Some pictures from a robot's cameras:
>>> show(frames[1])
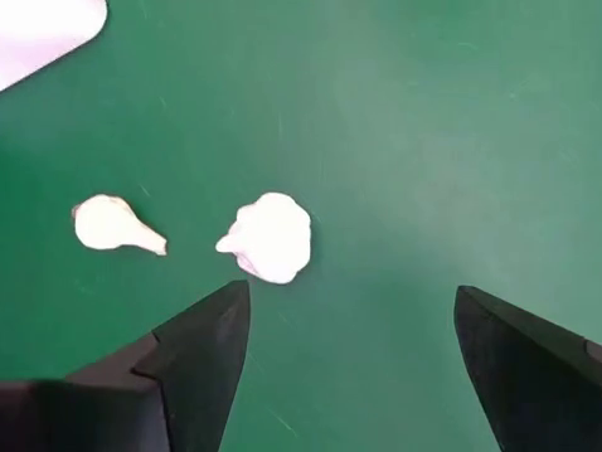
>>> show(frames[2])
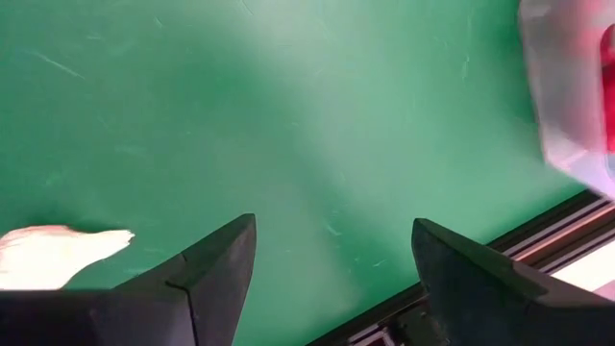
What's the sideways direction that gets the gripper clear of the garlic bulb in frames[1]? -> right
